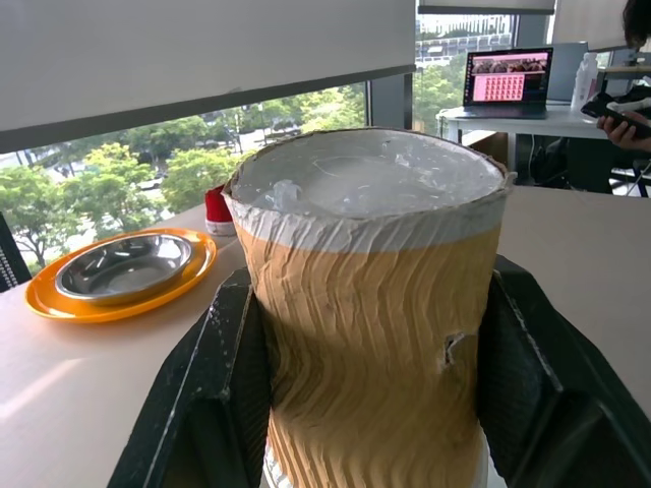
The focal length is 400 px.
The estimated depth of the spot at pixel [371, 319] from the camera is 6 centimetres.
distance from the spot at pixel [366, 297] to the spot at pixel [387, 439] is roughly 3 centimetres
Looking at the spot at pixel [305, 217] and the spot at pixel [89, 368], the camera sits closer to the spot at pixel [305, 217].
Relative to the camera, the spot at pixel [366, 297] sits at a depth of 6 centimetres.
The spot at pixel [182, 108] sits 81 centimetres from the camera.
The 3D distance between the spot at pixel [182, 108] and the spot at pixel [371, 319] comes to 85 centimetres.
